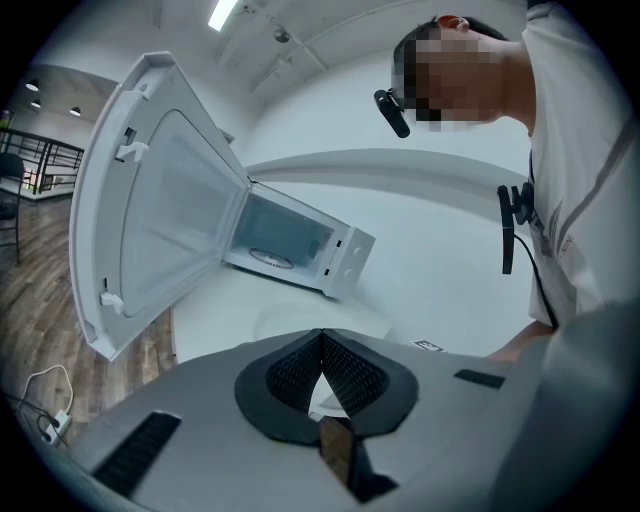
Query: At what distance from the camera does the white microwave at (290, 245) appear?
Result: ~659 millimeters
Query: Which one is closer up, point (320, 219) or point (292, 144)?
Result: Point (320, 219)
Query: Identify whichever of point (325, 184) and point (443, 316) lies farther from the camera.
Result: Point (325, 184)
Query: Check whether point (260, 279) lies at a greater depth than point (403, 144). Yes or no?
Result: No
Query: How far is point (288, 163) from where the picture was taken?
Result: ~1261 millimeters
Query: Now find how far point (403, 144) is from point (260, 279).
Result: ~837 millimeters
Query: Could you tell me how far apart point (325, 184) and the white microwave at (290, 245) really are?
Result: ~633 millimeters
